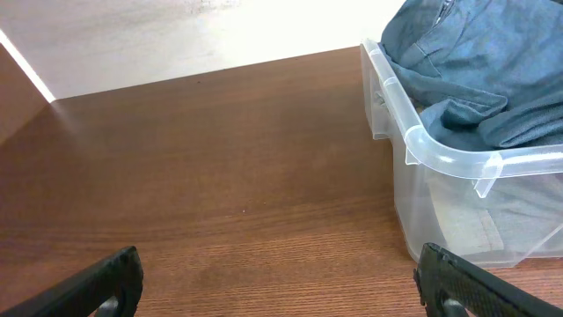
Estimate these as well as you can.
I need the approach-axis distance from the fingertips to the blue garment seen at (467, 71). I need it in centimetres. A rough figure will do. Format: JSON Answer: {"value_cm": 16}
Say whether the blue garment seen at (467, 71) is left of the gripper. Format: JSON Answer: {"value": false}
